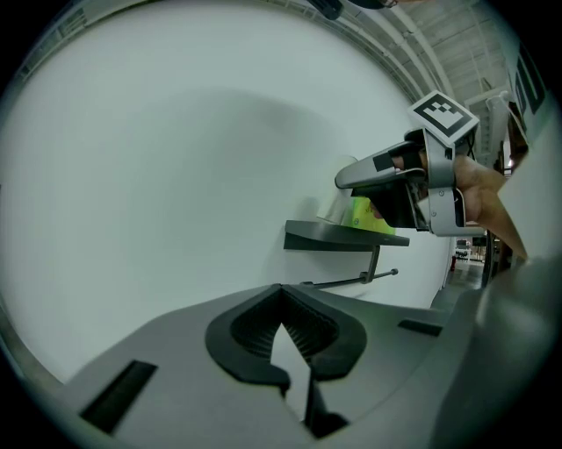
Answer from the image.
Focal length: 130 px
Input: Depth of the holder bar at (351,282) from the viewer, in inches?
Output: Roughly 7.6 inches from the viewpoint.
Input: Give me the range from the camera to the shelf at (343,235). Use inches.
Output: Around 5.7 inches.
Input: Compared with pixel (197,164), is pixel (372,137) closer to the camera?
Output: no
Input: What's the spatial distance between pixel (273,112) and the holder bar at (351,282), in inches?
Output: Roughly 13.4 inches.
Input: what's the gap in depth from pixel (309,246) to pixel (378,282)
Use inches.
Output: About 3.9 inches further away.
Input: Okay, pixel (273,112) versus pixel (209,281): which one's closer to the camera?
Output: It's pixel (209,281).
